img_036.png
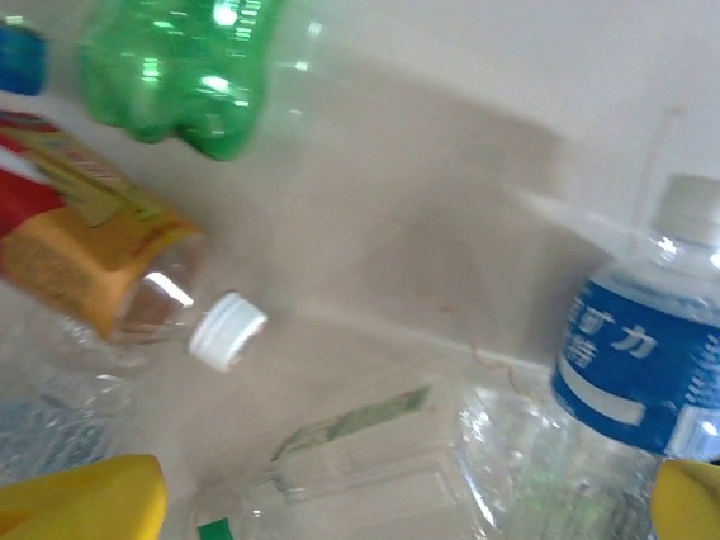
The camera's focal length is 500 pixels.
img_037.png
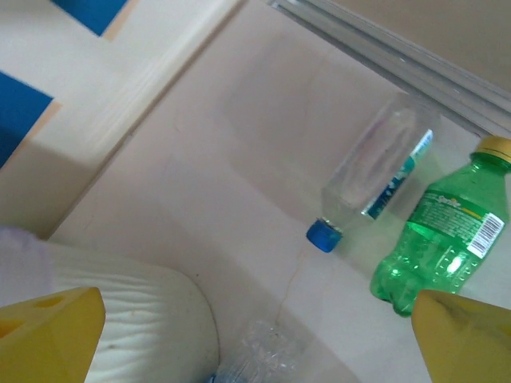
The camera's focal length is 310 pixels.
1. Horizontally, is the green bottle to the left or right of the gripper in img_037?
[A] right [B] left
[A]
